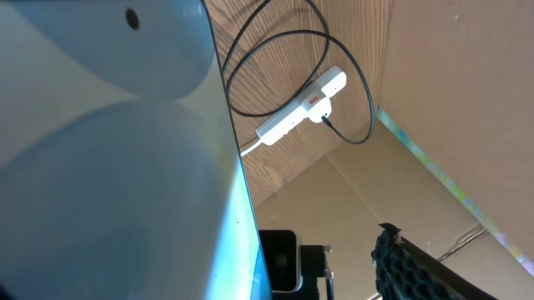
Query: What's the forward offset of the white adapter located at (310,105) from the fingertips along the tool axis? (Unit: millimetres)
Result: 412 mm
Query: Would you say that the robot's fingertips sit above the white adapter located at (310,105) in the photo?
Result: no
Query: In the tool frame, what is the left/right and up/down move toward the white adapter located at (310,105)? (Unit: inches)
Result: right 3.1 in, then down 2.9 in
